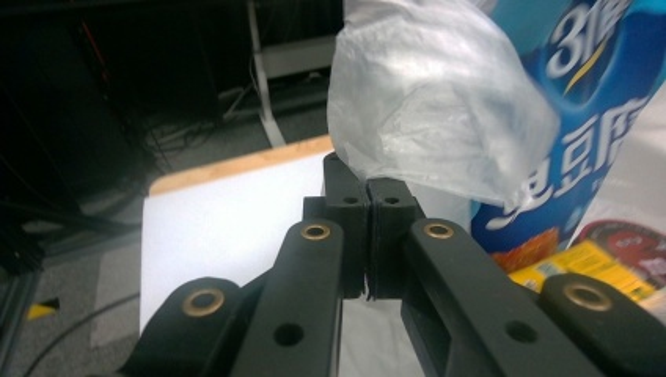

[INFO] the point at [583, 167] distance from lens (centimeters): 17
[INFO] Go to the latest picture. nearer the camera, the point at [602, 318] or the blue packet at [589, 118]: point at [602, 318]
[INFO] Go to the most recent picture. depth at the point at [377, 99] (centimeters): 11
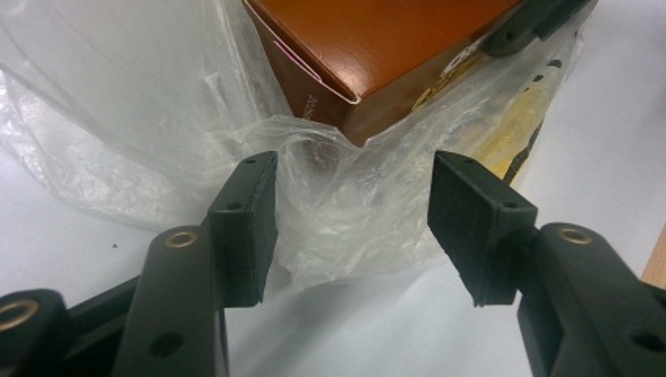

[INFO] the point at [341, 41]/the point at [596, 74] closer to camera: point at [341, 41]
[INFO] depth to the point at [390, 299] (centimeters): 12
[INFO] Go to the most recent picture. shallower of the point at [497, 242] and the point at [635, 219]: point at [497, 242]
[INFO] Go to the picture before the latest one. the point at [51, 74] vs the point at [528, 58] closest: point at [528, 58]
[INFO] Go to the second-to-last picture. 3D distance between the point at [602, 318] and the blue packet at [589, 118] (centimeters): 14
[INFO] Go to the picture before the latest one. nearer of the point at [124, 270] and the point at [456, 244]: point at [456, 244]
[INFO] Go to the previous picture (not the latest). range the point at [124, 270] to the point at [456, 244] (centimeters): 130
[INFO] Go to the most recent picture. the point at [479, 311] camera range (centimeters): 13
